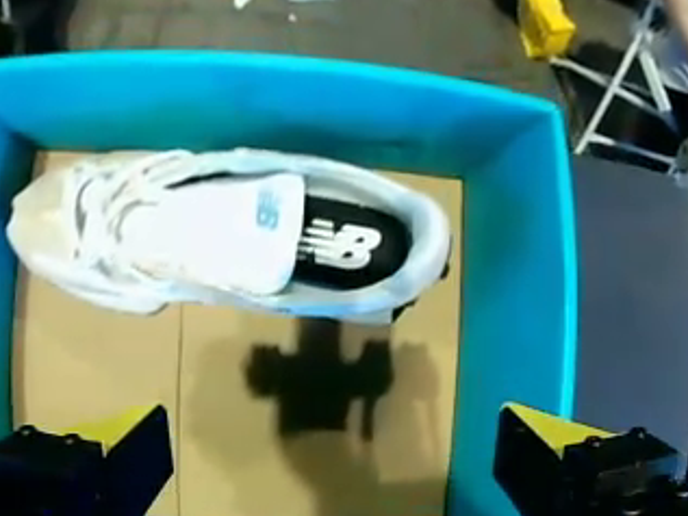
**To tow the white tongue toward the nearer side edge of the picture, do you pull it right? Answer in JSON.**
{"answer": "no"}

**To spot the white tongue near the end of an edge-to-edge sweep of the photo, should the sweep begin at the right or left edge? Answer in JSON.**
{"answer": "right"}

